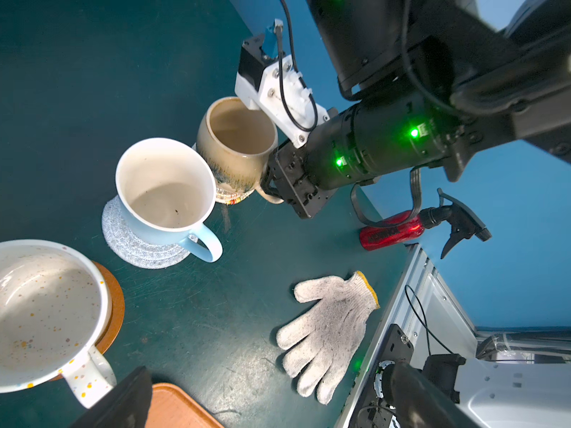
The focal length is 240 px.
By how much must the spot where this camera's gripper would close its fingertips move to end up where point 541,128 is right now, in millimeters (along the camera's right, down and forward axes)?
(121, -94, 29)

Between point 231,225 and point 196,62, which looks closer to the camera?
point 231,225

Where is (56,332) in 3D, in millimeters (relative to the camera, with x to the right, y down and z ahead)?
(-216, 104, 205)

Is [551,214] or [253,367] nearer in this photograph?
[253,367]

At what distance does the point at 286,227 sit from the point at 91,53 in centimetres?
34.0

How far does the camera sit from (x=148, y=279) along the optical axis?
10.57 inches

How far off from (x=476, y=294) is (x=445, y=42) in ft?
2.025

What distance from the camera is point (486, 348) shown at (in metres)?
0.576

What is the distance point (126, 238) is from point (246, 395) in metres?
0.233

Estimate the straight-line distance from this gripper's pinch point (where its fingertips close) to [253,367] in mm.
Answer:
255

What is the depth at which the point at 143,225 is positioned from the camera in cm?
19.6

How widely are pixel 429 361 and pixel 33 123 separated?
0.589 m

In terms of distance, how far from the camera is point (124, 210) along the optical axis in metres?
0.196

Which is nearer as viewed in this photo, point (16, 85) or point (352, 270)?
point (16, 85)

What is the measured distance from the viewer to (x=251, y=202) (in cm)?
37.5

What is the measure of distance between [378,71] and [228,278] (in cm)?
26.9

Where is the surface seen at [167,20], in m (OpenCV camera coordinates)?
(-0.185, -0.278, 0.386)

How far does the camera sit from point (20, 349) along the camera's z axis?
18.7 centimetres

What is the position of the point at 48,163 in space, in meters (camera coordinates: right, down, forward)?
(-0.257, -0.051, 0.250)

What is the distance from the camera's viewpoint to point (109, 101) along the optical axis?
11.95 inches

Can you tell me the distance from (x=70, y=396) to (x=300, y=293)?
0.933 ft

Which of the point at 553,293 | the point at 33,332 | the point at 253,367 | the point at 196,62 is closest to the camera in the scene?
the point at 33,332

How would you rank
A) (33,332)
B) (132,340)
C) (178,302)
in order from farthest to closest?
(178,302), (132,340), (33,332)

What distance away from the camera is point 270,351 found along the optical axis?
324mm

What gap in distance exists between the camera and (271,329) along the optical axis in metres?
0.333

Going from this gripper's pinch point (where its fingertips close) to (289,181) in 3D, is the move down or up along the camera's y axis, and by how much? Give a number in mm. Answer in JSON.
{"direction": "up", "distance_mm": 84}

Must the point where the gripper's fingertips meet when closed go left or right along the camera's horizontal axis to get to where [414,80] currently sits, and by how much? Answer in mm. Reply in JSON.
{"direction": "right", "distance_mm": 77}
